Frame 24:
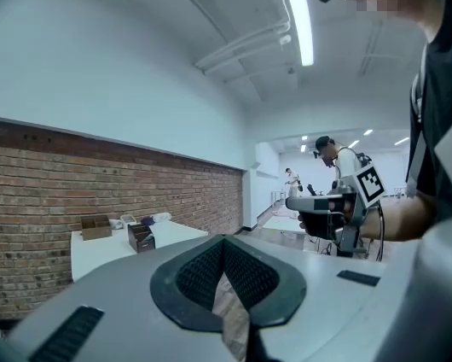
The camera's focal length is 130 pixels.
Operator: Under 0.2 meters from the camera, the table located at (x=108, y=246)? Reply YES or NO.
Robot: NO
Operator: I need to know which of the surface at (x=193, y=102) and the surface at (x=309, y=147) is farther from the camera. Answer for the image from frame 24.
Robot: surface at (x=309, y=147)
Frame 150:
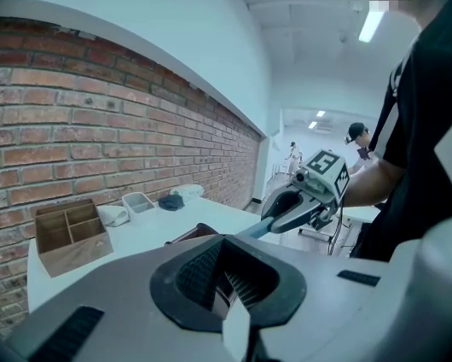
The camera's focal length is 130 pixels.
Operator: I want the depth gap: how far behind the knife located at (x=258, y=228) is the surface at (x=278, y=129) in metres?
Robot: 2.10
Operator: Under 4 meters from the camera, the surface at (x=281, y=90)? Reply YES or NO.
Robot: YES
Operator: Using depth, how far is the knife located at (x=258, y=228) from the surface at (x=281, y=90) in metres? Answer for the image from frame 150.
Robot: 2.83
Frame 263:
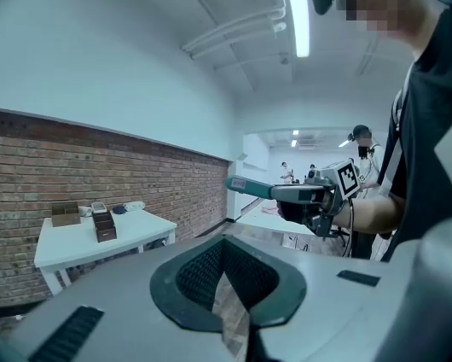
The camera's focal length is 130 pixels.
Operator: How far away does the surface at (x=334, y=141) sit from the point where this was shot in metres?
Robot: 4.26
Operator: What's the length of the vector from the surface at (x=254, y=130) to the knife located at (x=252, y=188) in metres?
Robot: 2.61
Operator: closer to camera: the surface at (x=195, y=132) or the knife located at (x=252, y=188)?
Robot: knife located at (x=252, y=188)
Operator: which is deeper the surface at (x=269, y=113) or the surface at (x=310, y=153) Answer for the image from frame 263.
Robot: surface at (x=310, y=153)
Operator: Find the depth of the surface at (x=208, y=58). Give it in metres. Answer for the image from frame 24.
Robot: 1.31
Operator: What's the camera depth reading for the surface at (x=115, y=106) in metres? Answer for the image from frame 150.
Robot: 0.34
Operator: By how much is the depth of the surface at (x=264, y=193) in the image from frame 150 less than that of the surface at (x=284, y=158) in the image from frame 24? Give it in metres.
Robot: 2.83
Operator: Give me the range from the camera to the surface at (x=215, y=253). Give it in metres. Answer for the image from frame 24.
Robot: 0.10
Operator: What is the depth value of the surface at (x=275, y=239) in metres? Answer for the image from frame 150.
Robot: 0.47
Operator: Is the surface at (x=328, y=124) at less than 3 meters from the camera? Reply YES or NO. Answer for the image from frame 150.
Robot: NO
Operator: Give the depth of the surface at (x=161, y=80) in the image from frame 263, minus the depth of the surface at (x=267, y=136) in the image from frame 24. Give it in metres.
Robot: -1.60
